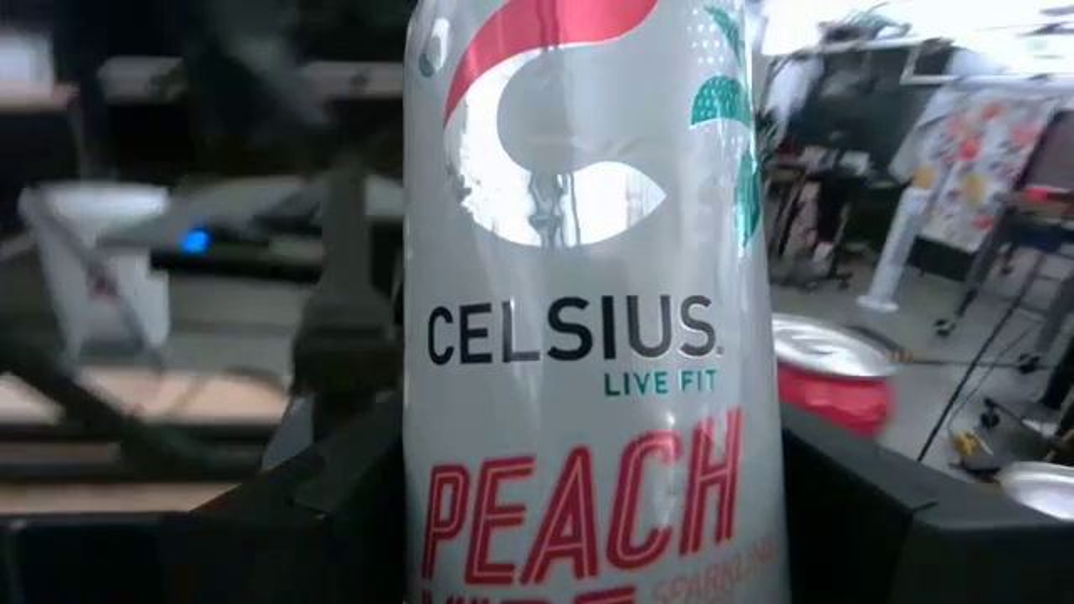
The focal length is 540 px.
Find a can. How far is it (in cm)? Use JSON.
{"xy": [594, 460], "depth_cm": 6.5}
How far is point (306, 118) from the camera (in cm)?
18.4
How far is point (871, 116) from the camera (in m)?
4.072
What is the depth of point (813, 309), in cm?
372.4
